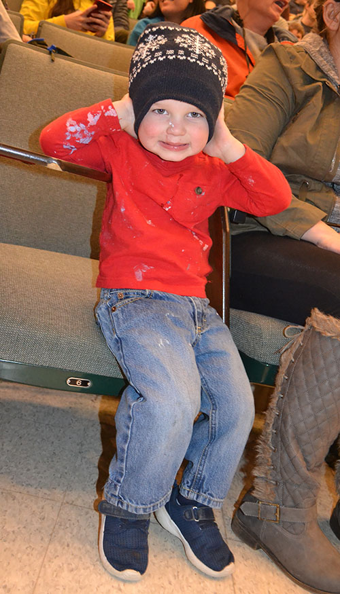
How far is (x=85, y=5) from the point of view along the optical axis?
8.75 feet

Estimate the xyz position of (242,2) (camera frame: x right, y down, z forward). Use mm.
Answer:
(290, -1180, 2049)

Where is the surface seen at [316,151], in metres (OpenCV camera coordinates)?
(0.38, -0.38, 1.34)

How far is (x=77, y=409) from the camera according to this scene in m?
1.68

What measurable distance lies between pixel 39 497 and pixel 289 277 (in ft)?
2.54

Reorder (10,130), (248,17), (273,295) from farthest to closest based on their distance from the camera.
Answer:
(248,17) > (10,130) > (273,295)

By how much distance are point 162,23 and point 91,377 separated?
30.0 inches

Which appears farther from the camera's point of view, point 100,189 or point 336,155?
point 100,189

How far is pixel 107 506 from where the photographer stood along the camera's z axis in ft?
3.34

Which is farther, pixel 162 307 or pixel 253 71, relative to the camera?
pixel 253 71

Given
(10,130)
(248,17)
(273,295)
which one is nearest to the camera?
(273,295)

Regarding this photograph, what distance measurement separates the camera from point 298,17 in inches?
144

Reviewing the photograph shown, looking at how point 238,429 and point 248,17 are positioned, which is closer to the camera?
point 238,429

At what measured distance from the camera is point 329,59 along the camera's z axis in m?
1.39

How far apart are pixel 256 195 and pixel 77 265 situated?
53 centimetres

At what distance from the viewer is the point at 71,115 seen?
3.64 ft

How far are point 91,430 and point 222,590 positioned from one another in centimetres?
65

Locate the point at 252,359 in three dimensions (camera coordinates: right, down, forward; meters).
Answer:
(0.20, 0.15, 1.22)

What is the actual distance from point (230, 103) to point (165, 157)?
2.75 feet

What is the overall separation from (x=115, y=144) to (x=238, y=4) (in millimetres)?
1322

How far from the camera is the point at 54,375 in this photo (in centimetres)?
106

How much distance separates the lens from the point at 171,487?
3.34 feet

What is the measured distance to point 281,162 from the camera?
135 cm
